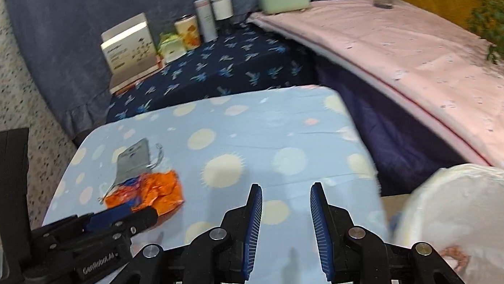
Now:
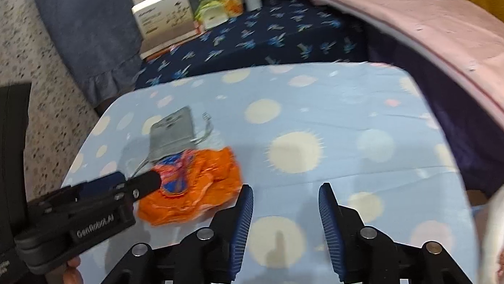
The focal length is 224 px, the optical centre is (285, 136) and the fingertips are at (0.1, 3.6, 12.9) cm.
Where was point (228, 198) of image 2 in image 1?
[171, 208]
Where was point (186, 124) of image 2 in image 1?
[144, 153]
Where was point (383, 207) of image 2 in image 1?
[290, 212]
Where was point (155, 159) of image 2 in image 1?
[120, 182]
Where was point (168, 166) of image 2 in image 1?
[129, 187]
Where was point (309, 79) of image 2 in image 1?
[241, 107]
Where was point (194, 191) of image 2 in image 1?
[145, 204]
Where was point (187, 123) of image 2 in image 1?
[145, 152]
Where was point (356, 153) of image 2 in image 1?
[271, 168]
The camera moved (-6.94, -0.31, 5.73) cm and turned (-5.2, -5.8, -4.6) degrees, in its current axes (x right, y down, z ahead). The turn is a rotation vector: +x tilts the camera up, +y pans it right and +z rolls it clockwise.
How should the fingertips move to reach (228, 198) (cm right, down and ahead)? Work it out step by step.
Same point in image 1: (171, 208)
Lens distortion: too large to triangulate
Depth by eye ≈ 20.7 cm
Right of the camera ≈ -5.6 cm
Down from the camera ≈ 6.1 cm
From the fingertips = (right, down, depth) - fingertips = (-5.6, 6.1, 20.7) - (0.1, 3.6, 12.9) = (-5.7, 2.5, 7.8) cm
Between the fingers? no
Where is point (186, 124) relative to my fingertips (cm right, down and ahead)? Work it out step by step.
Same point in image 1: (144, 153)
Lens distortion: too large to triangulate
Depth by eye ≈ 29.6 cm
Right of the camera ≈ -14.1 cm
Down from the camera ≈ -1.6 cm
From the fingertips = (right, down, depth) - fingertips = (-14.1, -1.6, 29.6) - (0.1, 3.6, 12.9) = (-14.2, -5.2, 16.7) cm
Between the fingers? no
